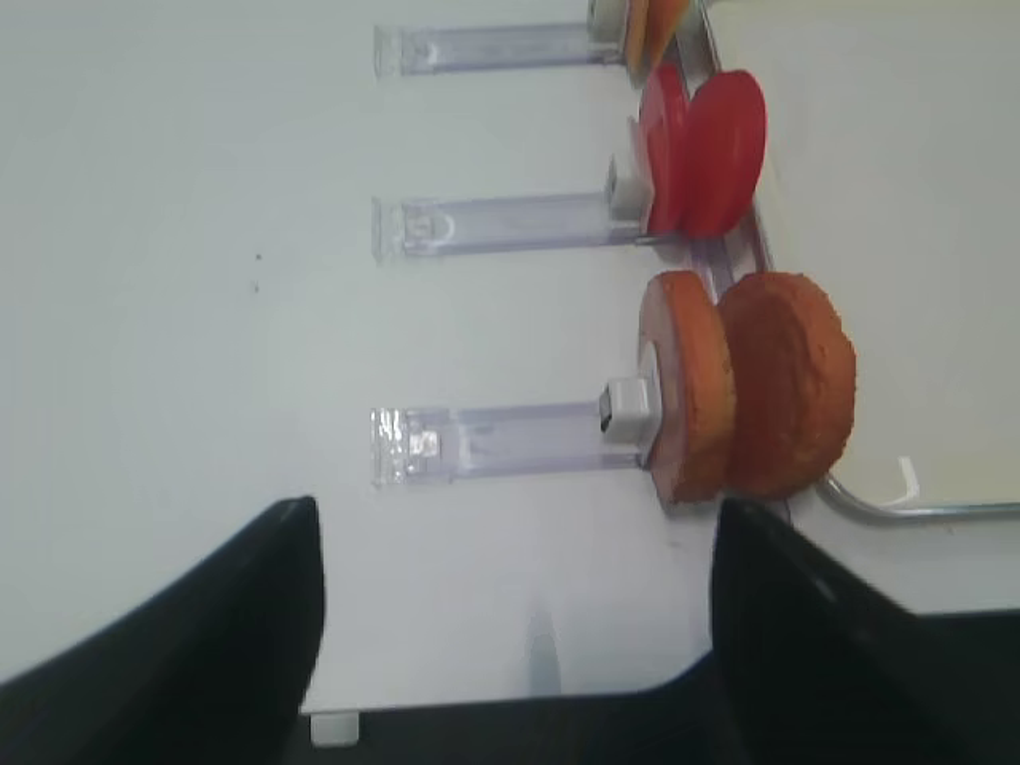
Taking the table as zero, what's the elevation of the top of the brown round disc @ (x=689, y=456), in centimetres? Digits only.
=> 10.1
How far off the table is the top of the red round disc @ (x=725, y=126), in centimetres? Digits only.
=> 8.2
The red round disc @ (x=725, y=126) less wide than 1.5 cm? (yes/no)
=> No.
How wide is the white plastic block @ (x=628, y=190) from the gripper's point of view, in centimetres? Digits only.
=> 2.1
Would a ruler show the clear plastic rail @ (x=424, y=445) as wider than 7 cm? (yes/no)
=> No.
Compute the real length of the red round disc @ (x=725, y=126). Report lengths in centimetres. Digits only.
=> 7.6
